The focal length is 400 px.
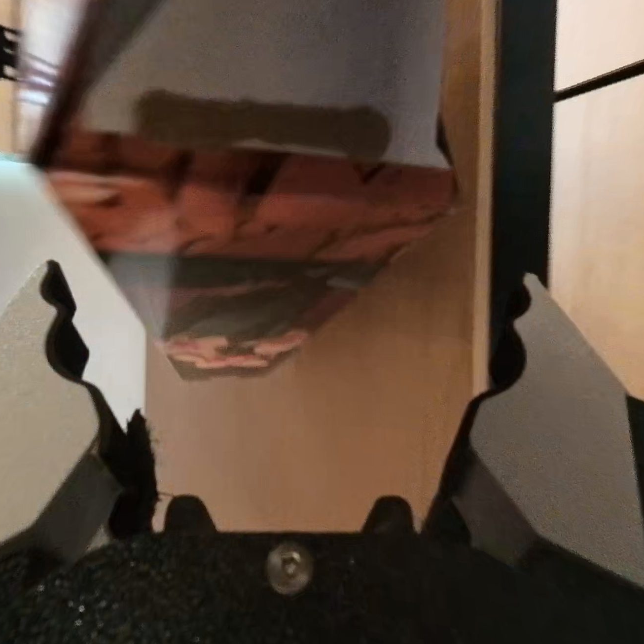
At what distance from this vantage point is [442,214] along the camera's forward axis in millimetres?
68

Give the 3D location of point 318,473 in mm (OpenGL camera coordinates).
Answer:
(-5, -100, -281)

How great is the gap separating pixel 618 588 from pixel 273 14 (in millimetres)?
87

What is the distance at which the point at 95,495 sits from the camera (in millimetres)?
64

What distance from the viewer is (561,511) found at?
66 mm

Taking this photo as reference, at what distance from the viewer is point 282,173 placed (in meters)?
0.05

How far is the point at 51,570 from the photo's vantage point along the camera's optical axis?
0.06m

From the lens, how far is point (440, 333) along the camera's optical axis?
0.648 ft

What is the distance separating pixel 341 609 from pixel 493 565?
20 mm

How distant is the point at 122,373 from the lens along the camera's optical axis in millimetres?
671

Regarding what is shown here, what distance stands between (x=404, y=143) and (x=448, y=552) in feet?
0.18

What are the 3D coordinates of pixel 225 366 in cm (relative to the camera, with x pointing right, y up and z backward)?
(-5.1, -2.1, -20.0)

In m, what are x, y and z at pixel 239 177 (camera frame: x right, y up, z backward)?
(-0.012, 0.020, -0.052)

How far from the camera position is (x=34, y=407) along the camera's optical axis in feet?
0.23

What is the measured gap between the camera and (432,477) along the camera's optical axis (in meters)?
0.21
